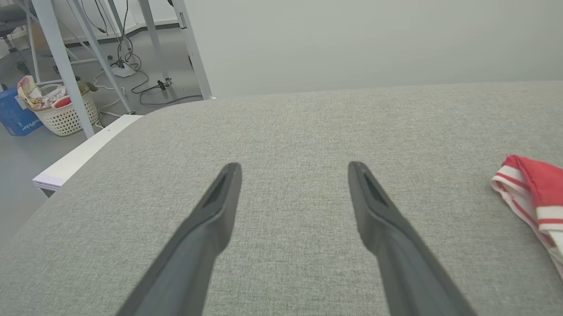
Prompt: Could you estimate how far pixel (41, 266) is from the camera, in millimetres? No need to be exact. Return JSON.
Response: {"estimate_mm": 229}

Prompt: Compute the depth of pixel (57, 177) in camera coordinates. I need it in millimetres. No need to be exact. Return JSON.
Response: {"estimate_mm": 674}

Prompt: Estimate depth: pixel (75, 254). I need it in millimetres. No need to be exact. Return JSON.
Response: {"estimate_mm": 232}

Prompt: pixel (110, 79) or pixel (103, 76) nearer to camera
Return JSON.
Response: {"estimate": "pixel (110, 79)"}

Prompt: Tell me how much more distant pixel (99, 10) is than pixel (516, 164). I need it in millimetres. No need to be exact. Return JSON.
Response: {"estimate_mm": 1954}

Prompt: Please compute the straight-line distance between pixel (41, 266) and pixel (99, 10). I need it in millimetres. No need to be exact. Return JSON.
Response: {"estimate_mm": 2666}

